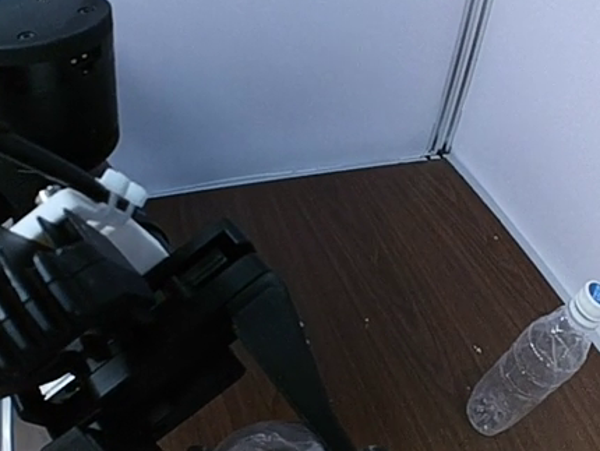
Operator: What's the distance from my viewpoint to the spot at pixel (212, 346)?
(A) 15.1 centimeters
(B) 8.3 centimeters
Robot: (A)
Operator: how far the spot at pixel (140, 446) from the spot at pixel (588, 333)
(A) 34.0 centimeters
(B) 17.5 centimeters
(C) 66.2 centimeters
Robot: (A)
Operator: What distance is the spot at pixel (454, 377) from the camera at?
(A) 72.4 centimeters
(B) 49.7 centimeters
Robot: (B)
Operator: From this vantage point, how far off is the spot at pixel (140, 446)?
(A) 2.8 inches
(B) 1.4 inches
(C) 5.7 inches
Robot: (C)
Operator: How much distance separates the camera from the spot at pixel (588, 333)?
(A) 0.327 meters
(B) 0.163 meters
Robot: (A)
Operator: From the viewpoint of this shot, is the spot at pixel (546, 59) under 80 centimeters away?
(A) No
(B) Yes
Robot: (B)
